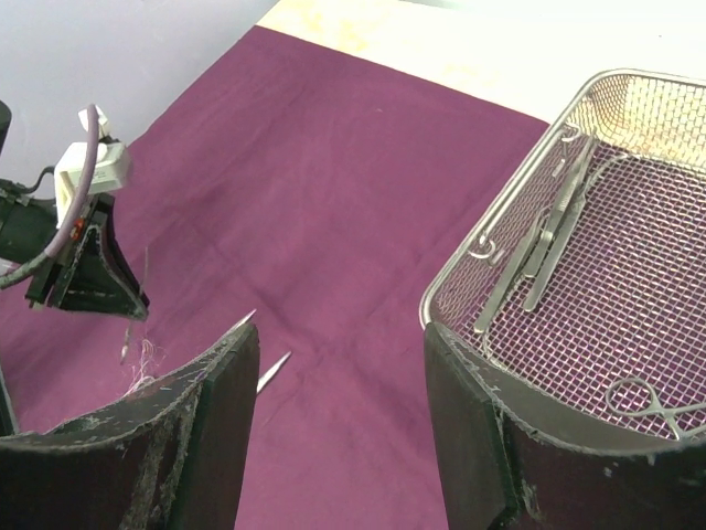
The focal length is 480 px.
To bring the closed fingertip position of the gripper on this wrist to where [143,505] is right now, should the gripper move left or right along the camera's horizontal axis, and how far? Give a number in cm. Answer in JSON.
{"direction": "left", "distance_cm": 2.5}

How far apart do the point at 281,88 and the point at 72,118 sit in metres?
0.35

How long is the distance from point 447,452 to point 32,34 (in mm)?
808

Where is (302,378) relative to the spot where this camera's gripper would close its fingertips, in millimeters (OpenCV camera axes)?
(-40, 76, 265)

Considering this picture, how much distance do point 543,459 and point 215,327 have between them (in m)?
0.46

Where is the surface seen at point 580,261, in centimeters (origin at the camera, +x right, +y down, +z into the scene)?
(17.3, -0.3, 36.1)

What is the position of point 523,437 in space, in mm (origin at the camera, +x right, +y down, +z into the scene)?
(24, 24, 67)

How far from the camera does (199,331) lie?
1.618 ft

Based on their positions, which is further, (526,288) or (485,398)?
(526,288)

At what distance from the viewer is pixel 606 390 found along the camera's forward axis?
312 mm

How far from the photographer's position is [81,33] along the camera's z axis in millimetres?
694

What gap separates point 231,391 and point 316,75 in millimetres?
600

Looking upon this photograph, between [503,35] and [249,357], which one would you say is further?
[503,35]

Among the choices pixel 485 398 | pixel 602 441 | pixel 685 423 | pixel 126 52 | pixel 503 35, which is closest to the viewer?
pixel 602 441

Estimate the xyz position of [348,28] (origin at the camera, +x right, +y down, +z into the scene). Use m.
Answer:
(-0.007, -0.331, 0.666)

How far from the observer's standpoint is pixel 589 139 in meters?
0.38

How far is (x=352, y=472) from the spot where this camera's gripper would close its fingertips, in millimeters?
246

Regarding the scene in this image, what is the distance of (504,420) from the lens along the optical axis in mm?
78

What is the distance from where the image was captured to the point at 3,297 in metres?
0.69

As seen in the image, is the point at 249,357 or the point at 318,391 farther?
the point at 318,391

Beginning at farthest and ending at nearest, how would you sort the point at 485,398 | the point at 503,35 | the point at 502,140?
the point at 503,35
the point at 502,140
the point at 485,398

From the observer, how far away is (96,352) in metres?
0.54

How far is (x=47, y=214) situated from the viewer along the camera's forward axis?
1.278ft

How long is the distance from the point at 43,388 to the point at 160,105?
0.49m

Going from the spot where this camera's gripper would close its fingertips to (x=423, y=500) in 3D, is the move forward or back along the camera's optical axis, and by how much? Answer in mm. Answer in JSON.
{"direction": "forward", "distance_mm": 176}

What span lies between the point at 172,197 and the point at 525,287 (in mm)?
473

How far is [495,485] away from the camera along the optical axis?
77mm
